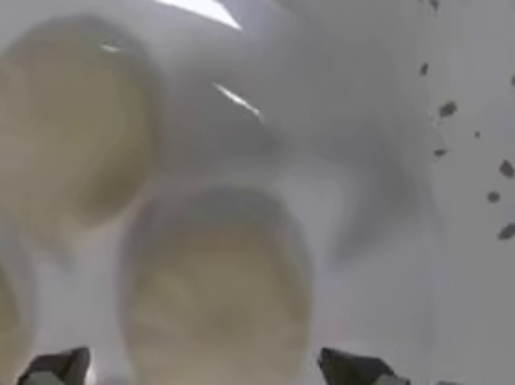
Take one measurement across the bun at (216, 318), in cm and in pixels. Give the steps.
Actual size ≈ 8.2 cm
Edges: (123, 318), (309, 318)
Apparent size = 309 − 123 = 186 px
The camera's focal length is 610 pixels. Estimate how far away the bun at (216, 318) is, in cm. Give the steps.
Depth = focal length × actual size / apparent size = 610 × 8.2 / 186 = 26.9 cm
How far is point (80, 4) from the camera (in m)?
0.255
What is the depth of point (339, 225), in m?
0.268
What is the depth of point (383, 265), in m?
0.269
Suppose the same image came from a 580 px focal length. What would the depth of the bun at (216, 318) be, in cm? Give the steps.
Depth = focal length × actual size / apparent size = 580 × 8.2 / 186 = 25.6 cm
